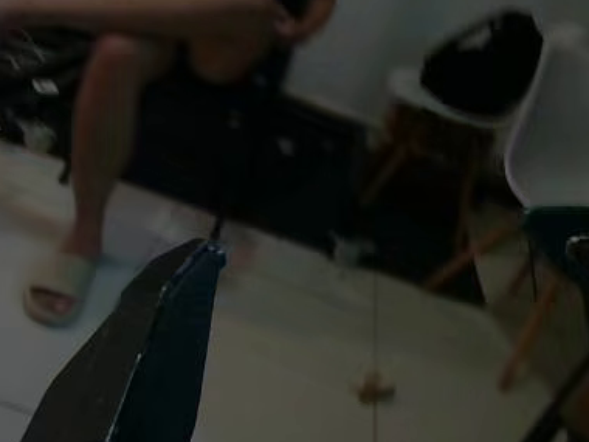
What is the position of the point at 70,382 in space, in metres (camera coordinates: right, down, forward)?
(-0.027, 0.019, 0.080)

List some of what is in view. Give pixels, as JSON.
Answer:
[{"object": "small crumpled scrap", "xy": [375, 388]}]

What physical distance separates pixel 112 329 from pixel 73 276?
1.248 m

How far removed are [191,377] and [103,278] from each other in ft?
4.250

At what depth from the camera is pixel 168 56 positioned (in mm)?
1117

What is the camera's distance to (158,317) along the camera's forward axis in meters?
0.083

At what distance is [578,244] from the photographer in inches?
4.17

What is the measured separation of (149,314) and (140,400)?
11mm

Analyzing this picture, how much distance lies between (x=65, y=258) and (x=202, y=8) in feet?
1.871

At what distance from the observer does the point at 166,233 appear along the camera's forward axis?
1531 millimetres

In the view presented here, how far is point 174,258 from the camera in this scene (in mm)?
100

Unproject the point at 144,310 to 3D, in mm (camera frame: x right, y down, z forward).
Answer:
(-19, 11, 84)

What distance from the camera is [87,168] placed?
1.164 meters

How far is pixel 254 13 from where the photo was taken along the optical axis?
43.31 inches

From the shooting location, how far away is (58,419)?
0.244 ft
